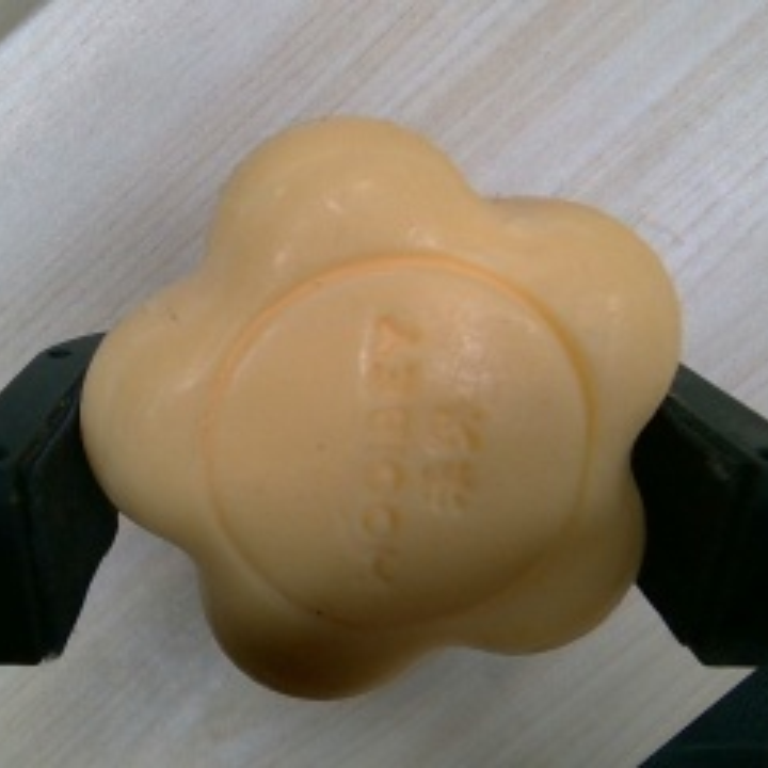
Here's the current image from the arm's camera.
Hey, how wide's the soap at (372, 401)?
(A) 10 centimeters
(B) 7 centimeters
(B) 7 centimeters

